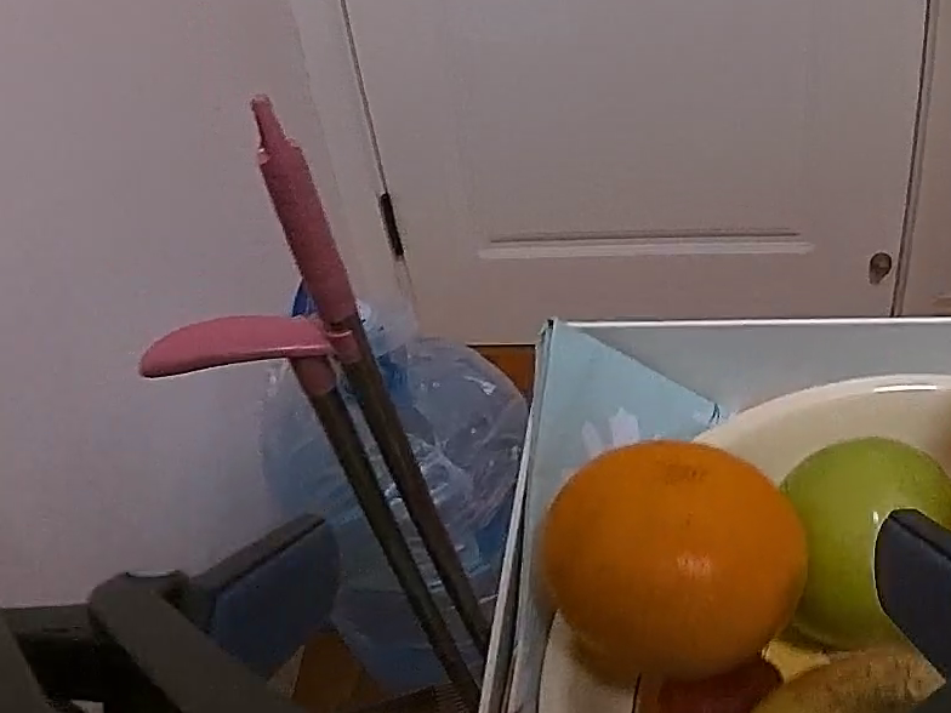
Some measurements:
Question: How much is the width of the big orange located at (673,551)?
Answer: 5.6 centimeters, roughly.

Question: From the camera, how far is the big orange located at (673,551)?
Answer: Close to 17.5 centimeters.

